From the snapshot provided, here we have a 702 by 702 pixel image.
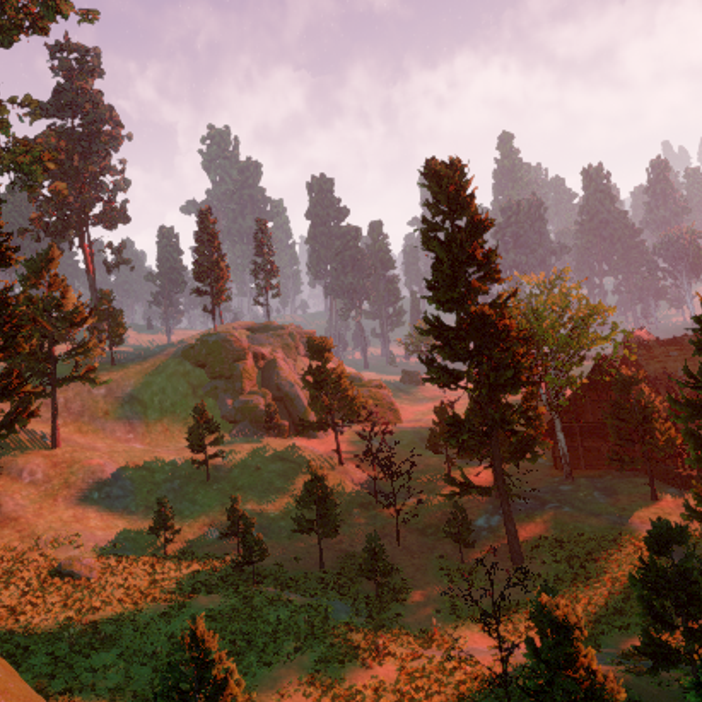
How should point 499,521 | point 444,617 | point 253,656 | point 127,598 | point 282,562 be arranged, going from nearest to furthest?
point 253,656
point 127,598
point 444,617
point 282,562
point 499,521

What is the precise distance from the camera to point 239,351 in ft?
192

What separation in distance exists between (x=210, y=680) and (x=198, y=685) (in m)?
0.39

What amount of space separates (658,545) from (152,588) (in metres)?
23.9

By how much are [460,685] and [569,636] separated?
31.7 ft

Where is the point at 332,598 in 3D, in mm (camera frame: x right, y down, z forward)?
(-1160, 12817, 30508)

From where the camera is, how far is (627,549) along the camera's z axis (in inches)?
1331

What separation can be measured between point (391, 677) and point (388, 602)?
753cm

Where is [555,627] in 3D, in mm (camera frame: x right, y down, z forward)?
(5369, 7234, 15956)

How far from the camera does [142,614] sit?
27254mm

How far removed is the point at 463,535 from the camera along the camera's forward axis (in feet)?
117

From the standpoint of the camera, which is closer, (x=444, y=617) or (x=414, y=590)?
(x=444, y=617)

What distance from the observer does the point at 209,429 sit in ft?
144

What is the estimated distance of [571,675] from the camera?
15.6 meters

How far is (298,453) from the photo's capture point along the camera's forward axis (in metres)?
51.0

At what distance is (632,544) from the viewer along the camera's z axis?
34.1 meters

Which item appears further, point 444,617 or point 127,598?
point 444,617

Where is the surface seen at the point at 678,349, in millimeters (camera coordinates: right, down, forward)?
(33695, -635, 59544)

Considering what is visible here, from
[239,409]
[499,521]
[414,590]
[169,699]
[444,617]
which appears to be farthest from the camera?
[239,409]

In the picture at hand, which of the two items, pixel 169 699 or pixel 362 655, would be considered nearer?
pixel 169 699

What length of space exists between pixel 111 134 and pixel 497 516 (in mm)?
62870

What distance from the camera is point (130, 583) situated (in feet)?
98.9

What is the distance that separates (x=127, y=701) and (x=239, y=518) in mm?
15613
